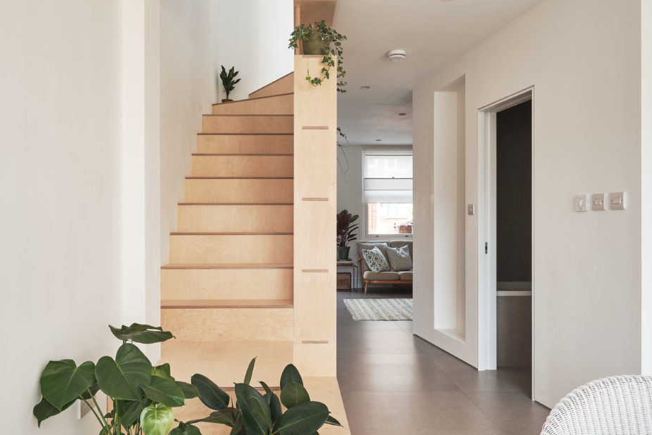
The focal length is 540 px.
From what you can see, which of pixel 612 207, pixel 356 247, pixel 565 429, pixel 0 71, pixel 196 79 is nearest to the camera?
pixel 565 429

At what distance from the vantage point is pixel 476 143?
13.8 ft

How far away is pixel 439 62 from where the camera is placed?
461cm

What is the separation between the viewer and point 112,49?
2.30 meters

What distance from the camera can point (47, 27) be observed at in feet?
5.42

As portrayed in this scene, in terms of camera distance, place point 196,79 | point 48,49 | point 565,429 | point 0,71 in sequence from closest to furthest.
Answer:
point 565,429 → point 0,71 → point 48,49 → point 196,79

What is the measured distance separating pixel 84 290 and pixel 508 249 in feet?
14.1

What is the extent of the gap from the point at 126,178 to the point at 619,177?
7.71 feet

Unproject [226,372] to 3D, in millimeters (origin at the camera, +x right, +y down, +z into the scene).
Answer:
(-455, 707, 2419)

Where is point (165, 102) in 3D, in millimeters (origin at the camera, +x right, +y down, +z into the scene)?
(-1016, -725, 3363)

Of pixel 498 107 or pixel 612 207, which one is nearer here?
pixel 612 207

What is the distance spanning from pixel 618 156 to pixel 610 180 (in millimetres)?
122

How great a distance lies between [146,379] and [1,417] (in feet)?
1.23

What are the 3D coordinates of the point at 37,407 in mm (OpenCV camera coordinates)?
(-831, 547, 1495)

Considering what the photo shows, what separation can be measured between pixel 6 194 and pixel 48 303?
0.41m

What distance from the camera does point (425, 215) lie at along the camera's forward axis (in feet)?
16.7

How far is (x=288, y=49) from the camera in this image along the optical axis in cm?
775

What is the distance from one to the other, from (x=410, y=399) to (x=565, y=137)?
5.96 feet

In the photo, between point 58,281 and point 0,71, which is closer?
point 0,71

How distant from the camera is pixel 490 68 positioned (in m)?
3.99

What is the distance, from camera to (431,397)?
3448mm

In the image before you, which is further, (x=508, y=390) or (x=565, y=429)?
(x=508, y=390)

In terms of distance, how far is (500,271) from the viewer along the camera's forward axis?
529cm
